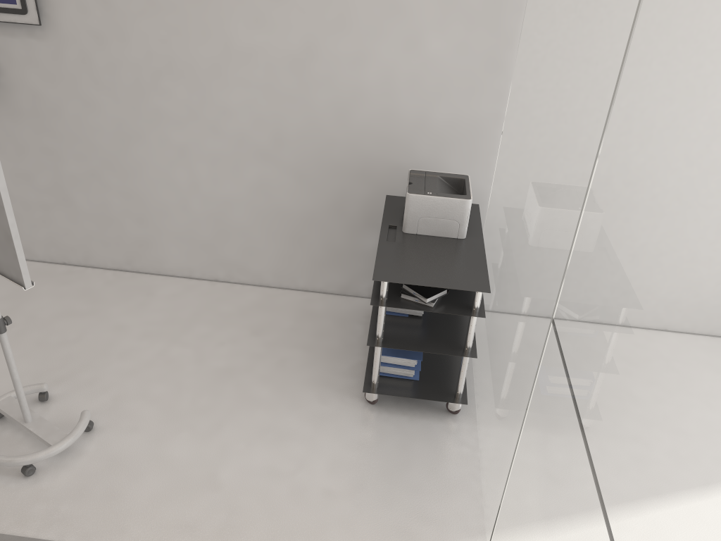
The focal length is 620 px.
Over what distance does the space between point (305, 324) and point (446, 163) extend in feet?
4.47

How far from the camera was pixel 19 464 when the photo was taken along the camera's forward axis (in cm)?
288

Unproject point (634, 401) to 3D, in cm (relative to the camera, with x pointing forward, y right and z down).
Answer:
(133, 58, 28)

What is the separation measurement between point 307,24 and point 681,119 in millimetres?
2641

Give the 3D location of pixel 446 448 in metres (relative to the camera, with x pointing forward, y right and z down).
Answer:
(3.25, 0.44, 0.92)

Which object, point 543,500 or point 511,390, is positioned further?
point 511,390

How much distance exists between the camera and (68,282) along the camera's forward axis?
4.31 m

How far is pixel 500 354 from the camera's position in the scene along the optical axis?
9.68 feet

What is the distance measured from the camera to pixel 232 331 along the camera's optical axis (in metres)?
3.97

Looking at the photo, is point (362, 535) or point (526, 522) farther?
point (362, 535)

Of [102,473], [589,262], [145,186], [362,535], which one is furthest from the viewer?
[145,186]

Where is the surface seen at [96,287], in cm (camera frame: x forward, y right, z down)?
(428, -181, 12)

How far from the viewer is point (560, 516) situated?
68.9 inches

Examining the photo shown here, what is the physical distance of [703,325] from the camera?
1070 mm

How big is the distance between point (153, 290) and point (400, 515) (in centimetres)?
236

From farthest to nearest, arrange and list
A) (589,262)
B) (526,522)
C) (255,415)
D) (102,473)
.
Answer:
(255,415)
(102,473)
(526,522)
(589,262)

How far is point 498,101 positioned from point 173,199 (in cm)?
216

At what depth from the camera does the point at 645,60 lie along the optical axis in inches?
58.3

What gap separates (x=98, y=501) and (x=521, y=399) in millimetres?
1950

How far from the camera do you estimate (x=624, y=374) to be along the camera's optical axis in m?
1.40

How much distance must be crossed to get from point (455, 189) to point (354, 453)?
156cm

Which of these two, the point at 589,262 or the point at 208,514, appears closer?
the point at 589,262

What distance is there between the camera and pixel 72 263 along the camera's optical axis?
449cm
